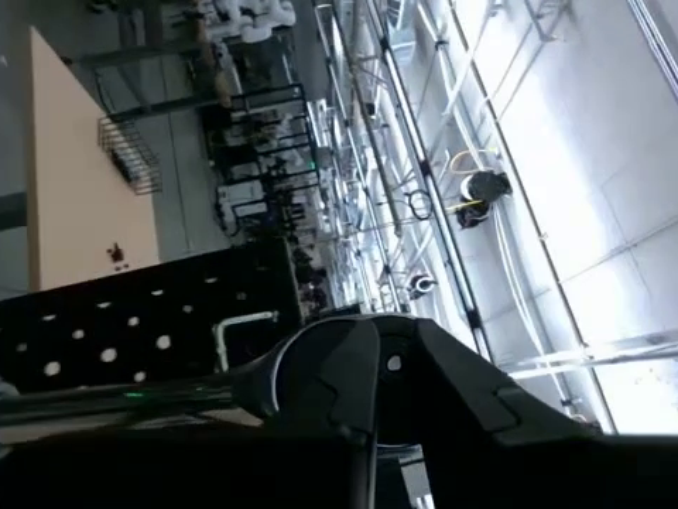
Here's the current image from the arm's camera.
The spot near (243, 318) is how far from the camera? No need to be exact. Looks like 0.2 metres.
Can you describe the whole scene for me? This is a sideways view of a large indoor workspace, with a bright ceiling and metal framing on the right. On the left are a tan tabletop with a wire basket on it and a black panel dotted with pale round spots, with a lot of equipment further back. Dark gripper parts fill the bottom of the view.
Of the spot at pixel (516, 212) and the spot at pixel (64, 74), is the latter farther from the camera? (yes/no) No
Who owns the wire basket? The photo doesn't show who owns it.
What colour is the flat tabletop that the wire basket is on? Light tan.
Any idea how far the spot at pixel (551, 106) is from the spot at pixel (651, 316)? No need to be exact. Close to 1.4 metres.
